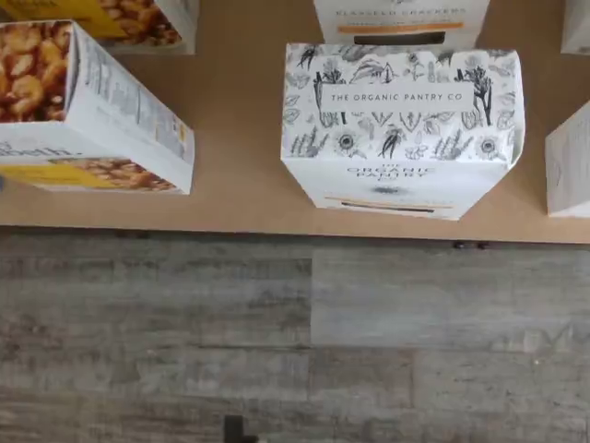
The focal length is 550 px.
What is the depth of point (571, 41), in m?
0.442
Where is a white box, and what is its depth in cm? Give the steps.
Pixel: (422, 149)
Edges: (283, 128), (523, 136)
Apparent size = sqrt((523 - 283)^2 + (136 - 128)^2) = 240 px
True size ≈ 12.3 cm
Depth = focal length * true size / apparent size = 550 * 12.3 / 240 = 28.2 cm
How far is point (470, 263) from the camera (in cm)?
52.3
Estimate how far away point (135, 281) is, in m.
0.566
